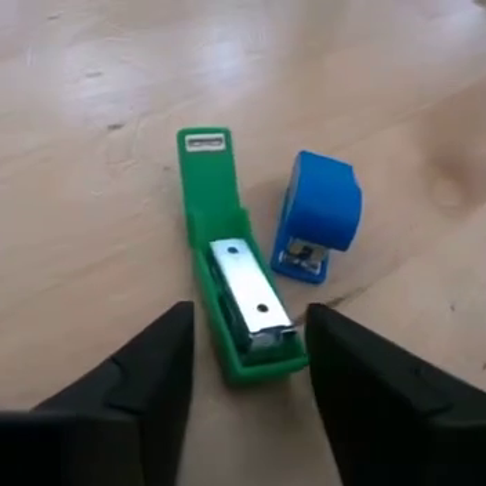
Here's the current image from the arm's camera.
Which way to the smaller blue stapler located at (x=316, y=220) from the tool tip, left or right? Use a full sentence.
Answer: To line up with the smaller blue stapler located at (x=316, y=220), the gripper must shift right.
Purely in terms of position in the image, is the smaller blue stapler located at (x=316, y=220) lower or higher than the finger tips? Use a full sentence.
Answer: The smaller blue stapler located at (x=316, y=220) is higher in the image.
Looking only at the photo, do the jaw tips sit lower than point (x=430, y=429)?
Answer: No.
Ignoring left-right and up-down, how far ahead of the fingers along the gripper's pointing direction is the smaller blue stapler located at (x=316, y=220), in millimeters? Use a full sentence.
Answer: In the pointing direction, the distance still to close between the jaws and the smaller blue stapler located at (x=316, y=220) is 13 mm.
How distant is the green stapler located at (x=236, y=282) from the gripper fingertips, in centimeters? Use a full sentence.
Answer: Measured at the fingertips, my distance to the green stapler located at (x=236, y=282) is 1.2 cm.
